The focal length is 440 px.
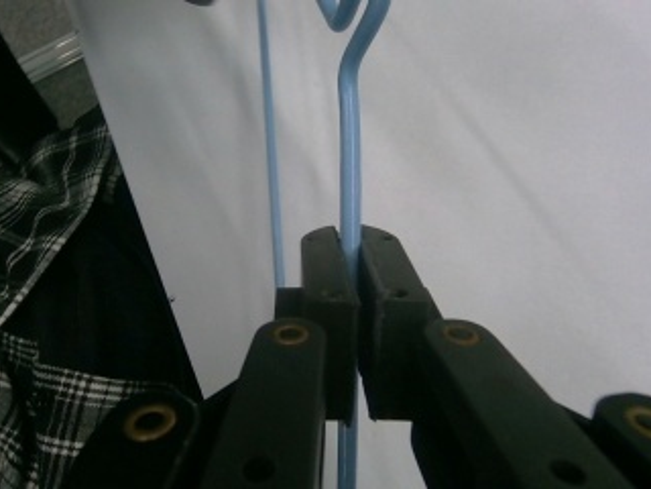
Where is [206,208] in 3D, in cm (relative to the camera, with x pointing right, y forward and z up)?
(-6.5, 23.8, 1.9)

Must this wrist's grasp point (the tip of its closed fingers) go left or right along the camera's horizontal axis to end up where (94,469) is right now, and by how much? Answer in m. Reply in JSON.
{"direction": "left", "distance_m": 0.029}

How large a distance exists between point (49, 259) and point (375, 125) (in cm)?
20.7

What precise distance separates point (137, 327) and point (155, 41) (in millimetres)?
178

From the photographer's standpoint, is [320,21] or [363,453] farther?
[320,21]

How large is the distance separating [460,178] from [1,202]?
30.9cm

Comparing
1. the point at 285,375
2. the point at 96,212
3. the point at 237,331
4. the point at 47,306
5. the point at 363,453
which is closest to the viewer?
the point at 285,375

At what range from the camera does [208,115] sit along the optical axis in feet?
0.836

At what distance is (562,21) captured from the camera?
25.1cm

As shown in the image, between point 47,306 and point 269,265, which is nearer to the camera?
point 269,265

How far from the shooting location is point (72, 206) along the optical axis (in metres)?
0.306

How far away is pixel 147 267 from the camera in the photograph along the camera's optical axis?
29.0cm

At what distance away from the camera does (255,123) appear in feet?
0.821

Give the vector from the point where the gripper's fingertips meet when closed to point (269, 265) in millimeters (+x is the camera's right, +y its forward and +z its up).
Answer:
(-32, 113, -5)

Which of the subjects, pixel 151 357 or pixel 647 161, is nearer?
pixel 647 161

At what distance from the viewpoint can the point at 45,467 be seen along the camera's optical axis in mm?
221

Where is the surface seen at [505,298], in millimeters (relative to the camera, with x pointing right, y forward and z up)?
(84, 212, -25)

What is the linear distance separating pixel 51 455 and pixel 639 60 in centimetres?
37.2

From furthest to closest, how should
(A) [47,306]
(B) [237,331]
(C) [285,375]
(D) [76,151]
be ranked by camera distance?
(D) [76,151], (A) [47,306], (B) [237,331], (C) [285,375]

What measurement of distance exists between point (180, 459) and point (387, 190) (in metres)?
0.196

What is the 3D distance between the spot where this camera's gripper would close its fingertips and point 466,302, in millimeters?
120

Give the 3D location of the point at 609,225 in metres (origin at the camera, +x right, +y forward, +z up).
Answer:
(0.136, 0.217, 0.009)

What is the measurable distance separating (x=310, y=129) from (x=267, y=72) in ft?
0.154

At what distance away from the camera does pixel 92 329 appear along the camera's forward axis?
0.818ft

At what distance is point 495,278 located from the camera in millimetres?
215

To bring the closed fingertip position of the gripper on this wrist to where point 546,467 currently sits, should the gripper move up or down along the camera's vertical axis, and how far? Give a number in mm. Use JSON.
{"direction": "down", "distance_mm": 17}

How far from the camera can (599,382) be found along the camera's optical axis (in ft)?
0.650
